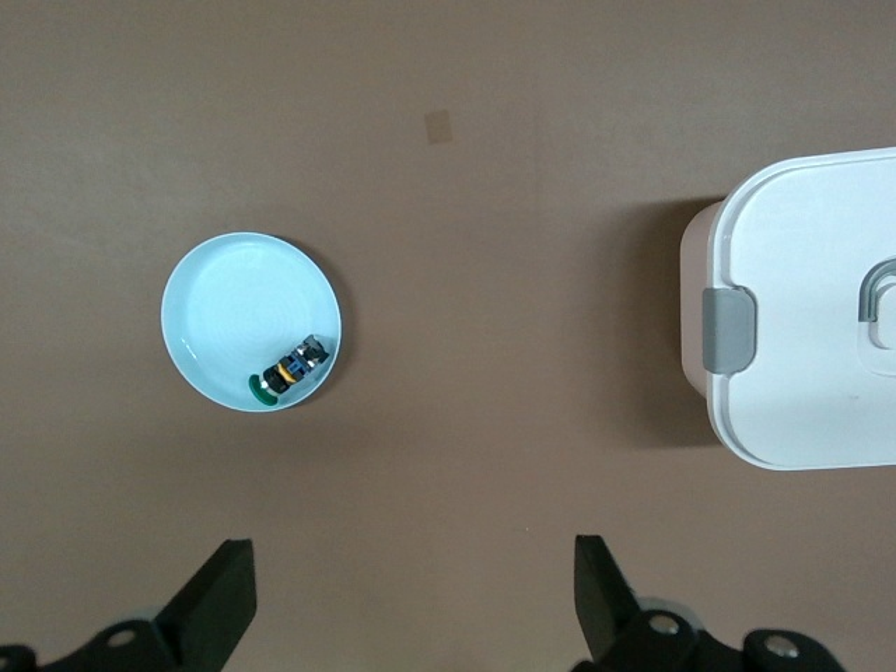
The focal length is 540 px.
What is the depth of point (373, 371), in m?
0.57
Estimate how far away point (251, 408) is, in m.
0.56
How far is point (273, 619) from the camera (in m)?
0.64
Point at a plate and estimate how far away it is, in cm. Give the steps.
Position in the image: (247, 294)
Edges: (161, 322), (340, 322)
Size in pixels = 340 − 161 = 179 px
Physical size ≈ 18.7 cm
Depth = focal length × physical size / size in pixels = 540 × 18.7 / 179 = 56.4 cm
